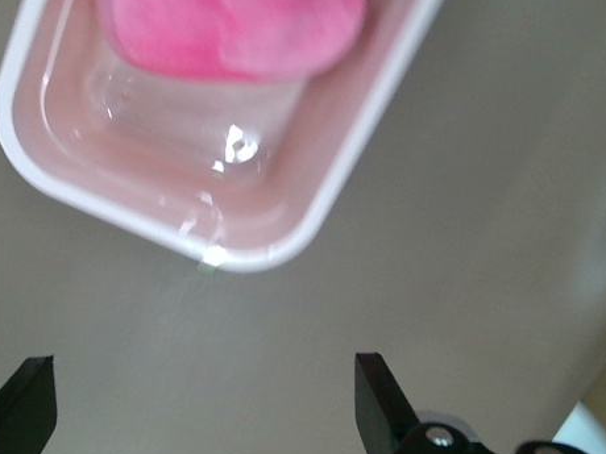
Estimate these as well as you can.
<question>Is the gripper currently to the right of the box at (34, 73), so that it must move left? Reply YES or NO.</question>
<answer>YES</answer>
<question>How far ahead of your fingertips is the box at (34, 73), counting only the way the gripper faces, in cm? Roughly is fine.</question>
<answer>20 cm</answer>
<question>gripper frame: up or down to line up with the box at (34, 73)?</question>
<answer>up</answer>
